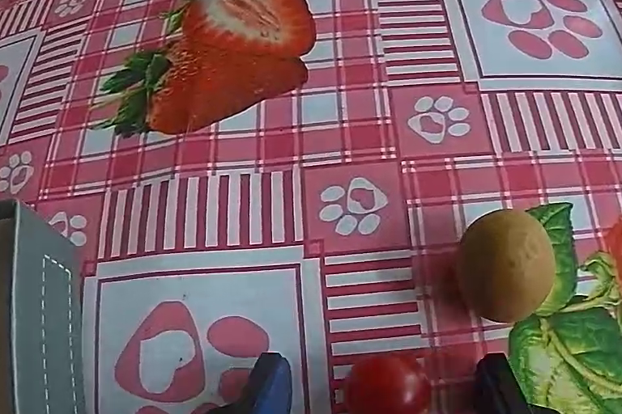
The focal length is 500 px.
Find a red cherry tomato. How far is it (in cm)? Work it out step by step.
Position in the image: (388, 390)
Edges: (344, 397), (429, 397)
Apparent size = 429 - 344 = 85 px
True size ≈ 2.0 cm
Depth = focal length * true size / apparent size = 500 * 2.0 / 85 = 11.8 cm
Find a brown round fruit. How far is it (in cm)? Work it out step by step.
Position in the image: (505, 251)
Edges: (491, 212), (519, 320)
Apparent size = sqrt((519 - 491)^2 + (320 - 212)^2) = 112 px
True size ≈ 2.7 cm
Depth = focal length * true size / apparent size = 500 * 2.7 / 112 = 12.1 cm
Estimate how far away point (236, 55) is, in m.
0.17
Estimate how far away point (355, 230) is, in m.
0.14
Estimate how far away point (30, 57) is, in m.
0.17
